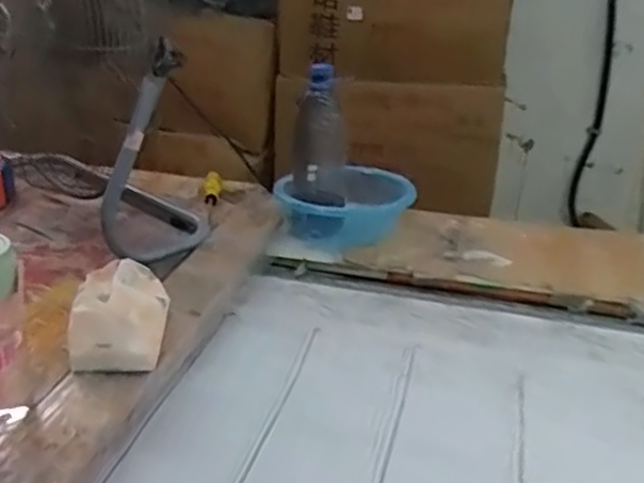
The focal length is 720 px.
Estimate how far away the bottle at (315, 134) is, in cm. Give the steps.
Edge pixels: (322, 62), (319, 204)
Real size ≈ 22.0 cm
Size in the image = √((322 - 319)² + (204 - 62)²) = 142 px
Distance = focal length × real size / size in the image = 720 × 22.0 / 142 = 111.5 cm
